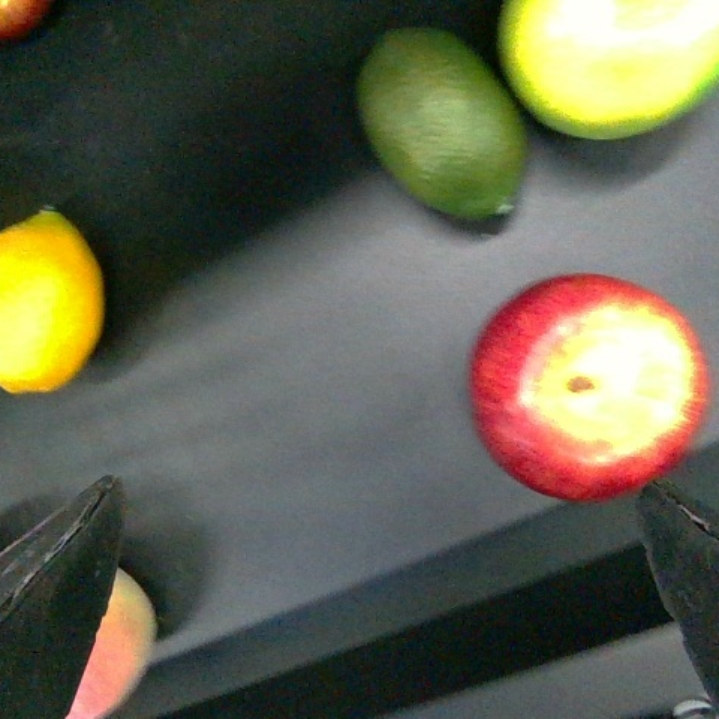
If two balls were rolled at equal speed straight from the camera, one to the yellow-green apple located at (629, 45) and one to the lemon located at (30, 301), which object would be hit first, the lemon located at (30, 301) or the yellow-green apple located at (629, 45)?
Answer:
the yellow-green apple
If pixel size alone were used to judge real size, would that method overestimate or underestimate the yellow-green apple located at (629, 45) relative to the lemon located at (30, 301)?
Answer:
overestimate
To bring the red apple located at (587, 385) and the gripper together by moving only the gripper, which way should it go in the camera view: left or right?
Answer:
right
If I'm looking into the lens and want the yellow-green apple located at (629, 45) moved next to the lemon located at (30, 301), do I move it to my left or right?
Answer:
right
Looking at a see-through print of this image from the printed side, is the lemon located at (30, 301) to the right or left of the red apple located at (587, 385)?
Answer:
left
